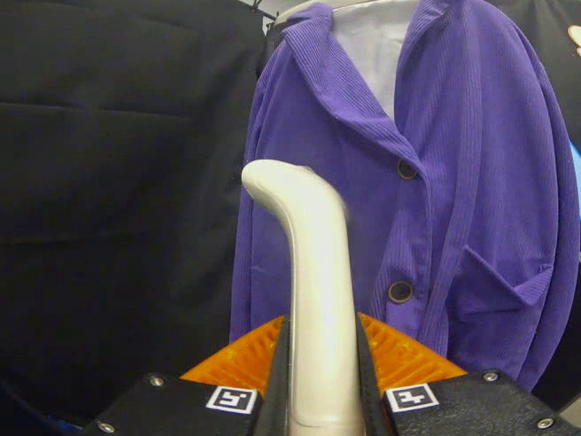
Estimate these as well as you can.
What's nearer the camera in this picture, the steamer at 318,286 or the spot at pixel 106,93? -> the steamer at 318,286
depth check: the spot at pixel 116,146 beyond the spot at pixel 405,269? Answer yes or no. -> yes
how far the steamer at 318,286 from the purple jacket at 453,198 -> 160 millimetres
